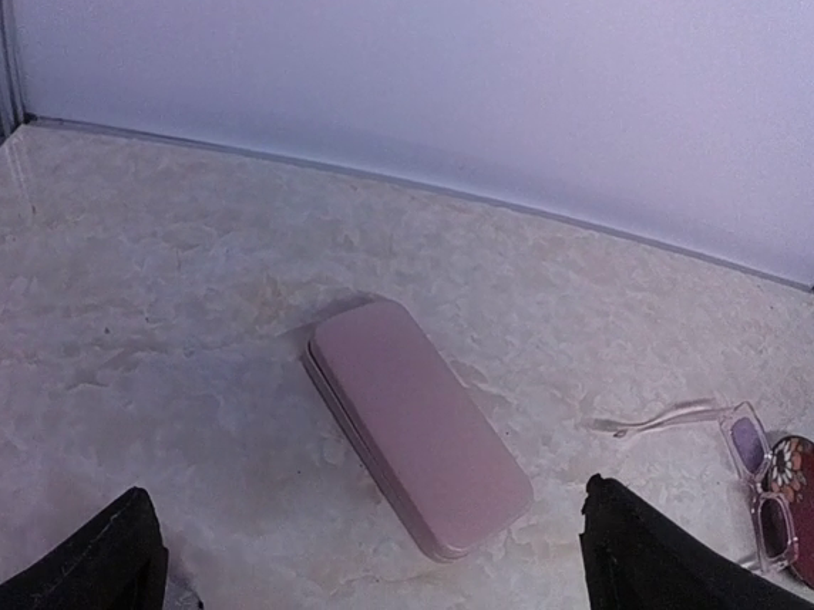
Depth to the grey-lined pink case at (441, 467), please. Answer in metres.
Estimated at 0.259 m.
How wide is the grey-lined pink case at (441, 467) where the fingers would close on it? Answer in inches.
Just about 2.9 in.
